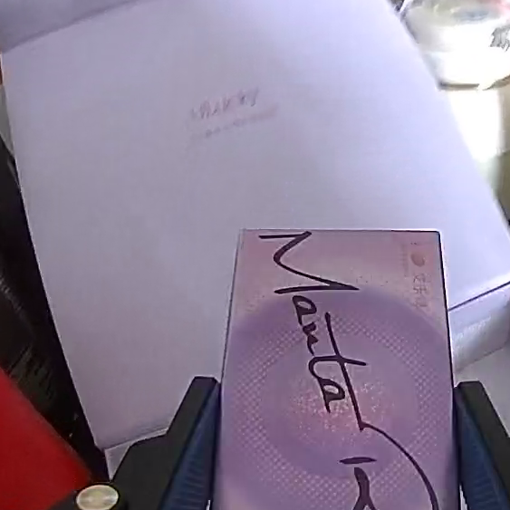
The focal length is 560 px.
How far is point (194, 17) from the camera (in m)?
0.279
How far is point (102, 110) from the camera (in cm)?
25.8
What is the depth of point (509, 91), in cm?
29.9
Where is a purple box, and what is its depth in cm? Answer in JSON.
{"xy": [335, 478], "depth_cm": 10.2}
